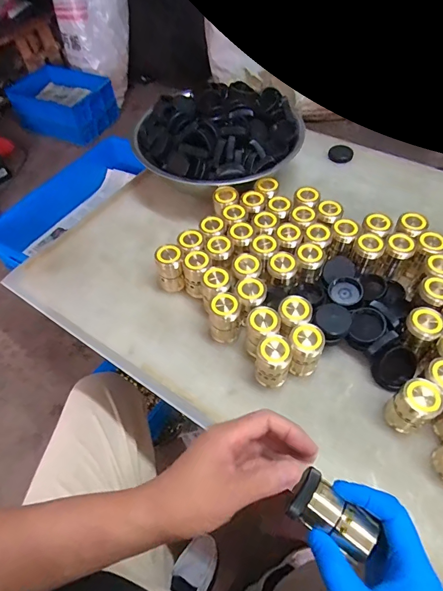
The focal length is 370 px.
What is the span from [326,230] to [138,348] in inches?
11.68

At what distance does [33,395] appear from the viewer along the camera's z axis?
126.9 cm

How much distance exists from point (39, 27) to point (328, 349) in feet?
8.828

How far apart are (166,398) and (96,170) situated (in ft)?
2.925

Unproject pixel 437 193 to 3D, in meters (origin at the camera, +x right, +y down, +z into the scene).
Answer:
(0.366, -0.172, 0.624)

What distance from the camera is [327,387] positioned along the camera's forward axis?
43.5cm

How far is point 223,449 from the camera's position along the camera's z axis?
0.304 metres

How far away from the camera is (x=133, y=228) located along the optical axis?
611 millimetres

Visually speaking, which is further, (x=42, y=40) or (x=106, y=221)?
(x=42, y=40)

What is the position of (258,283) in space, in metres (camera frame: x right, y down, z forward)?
(0.045, -0.015, 0.454)

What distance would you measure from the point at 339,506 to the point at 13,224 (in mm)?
957

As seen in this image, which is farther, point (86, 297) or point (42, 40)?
point (42, 40)

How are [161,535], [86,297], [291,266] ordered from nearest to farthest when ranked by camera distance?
[161,535] → [291,266] → [86,297]

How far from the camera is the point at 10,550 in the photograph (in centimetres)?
27.3

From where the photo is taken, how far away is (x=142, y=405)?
0.669m

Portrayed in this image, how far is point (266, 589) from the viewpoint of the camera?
775 millimetres

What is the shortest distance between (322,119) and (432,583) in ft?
7.219

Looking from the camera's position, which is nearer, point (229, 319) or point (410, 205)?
point (229, 319)

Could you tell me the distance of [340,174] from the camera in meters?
0.655

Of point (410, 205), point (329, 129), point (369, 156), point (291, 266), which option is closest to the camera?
point (291, 266)

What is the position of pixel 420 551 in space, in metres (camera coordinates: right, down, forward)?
(0.150, 0.193, 0.278)

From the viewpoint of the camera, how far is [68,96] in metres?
2.104

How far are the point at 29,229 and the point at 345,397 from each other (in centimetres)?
90.0
